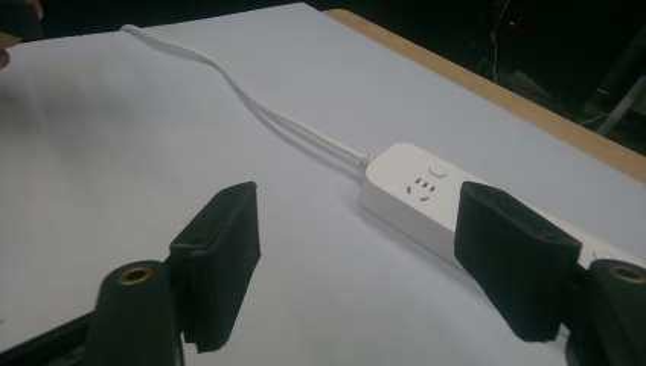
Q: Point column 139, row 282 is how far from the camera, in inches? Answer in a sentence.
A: The camera is separated from point column 139, row 282 by 2.4 in.
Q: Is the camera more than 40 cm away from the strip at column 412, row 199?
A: nope
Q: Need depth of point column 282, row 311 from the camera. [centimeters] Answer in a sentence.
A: The camera sees point column 282, row 311 at a depth of 20.8 cm.
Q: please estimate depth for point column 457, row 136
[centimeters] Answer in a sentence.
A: The distance from the camera to point column 457, row 136 is 36.0 cm.
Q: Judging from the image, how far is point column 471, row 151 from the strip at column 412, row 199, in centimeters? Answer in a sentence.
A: The actual distance between point column 471, row 151 and the strip at column 412, row 199 is close to 14.0 cm.
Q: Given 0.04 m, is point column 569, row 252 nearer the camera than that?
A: nope
